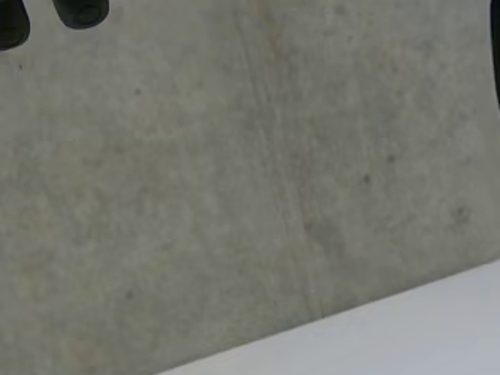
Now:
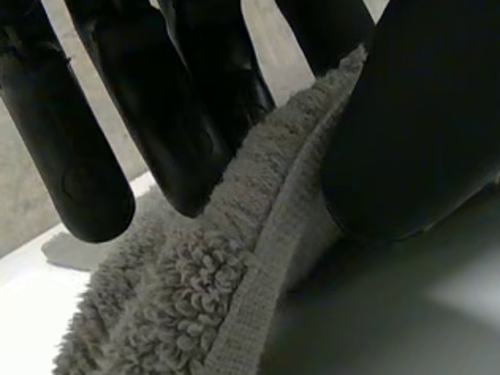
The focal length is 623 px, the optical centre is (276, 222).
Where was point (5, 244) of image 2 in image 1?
out of view
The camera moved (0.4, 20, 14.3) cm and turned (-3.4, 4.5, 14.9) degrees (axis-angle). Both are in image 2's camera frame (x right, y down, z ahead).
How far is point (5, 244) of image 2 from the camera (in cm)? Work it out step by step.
In image 1: out of view, so can't triangulate
Depth by eye ≈ 56.2 cm
